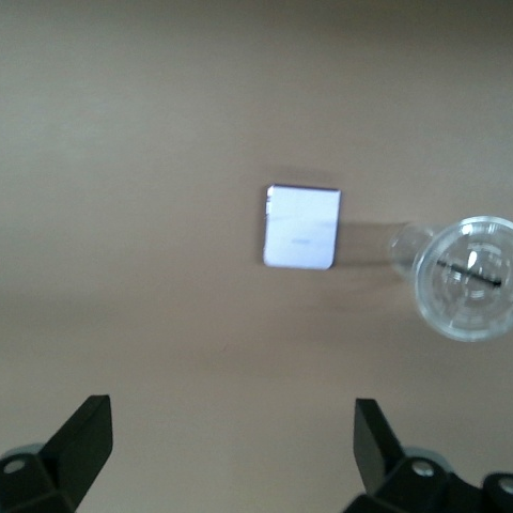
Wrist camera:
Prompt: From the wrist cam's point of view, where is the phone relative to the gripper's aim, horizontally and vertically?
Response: right 2.1 in, then up 2.0 in

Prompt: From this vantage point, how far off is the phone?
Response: 17.8 in

